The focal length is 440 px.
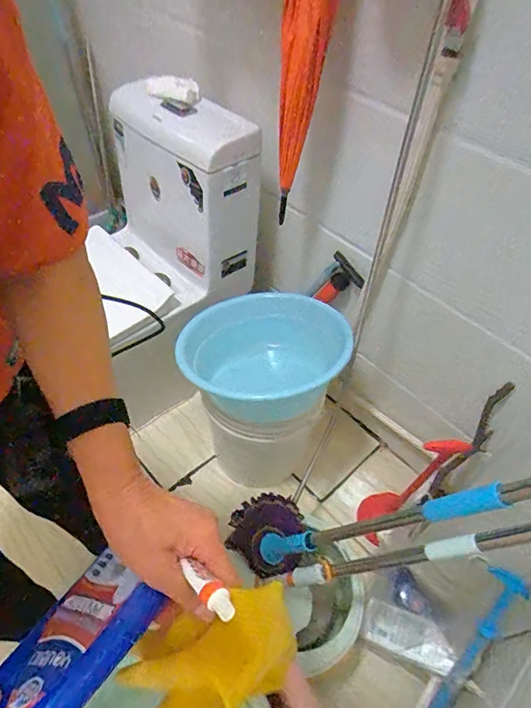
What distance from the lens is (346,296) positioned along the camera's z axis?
115.1 cm

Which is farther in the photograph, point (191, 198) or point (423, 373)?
point (423, 373)

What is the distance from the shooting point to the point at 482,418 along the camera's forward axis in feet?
3.437

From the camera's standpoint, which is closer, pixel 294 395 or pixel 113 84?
pixel 294 395

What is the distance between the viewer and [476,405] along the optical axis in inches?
40.68

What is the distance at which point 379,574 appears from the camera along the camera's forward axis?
107.9 cm

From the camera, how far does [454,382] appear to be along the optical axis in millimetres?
1063

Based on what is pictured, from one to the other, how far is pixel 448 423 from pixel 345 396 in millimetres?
336

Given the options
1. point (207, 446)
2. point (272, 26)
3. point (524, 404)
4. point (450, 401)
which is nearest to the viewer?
point (272, 26)

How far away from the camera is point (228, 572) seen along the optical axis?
34.1 cm

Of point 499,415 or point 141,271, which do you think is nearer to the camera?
point 499,415

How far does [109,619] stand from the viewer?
324 millimetres

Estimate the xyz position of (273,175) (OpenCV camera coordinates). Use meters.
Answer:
(0.017, -0.390, 0.969)

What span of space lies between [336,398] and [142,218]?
785 mm

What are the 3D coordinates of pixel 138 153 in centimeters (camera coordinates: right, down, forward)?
(-30.6, -48.3, 106.9)

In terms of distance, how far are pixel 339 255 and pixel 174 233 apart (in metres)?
0.424

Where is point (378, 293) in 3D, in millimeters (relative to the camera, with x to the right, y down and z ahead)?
(272, -146, 1067)

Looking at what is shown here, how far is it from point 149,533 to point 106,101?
3.472 feet

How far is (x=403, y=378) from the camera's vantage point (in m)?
1.164

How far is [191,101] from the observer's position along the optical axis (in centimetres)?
100.6

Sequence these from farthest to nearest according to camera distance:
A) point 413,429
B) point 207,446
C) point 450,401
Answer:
point 207,446
point 413,429
point 450,401

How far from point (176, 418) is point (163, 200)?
645mm

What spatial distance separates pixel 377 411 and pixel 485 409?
1.100 feet
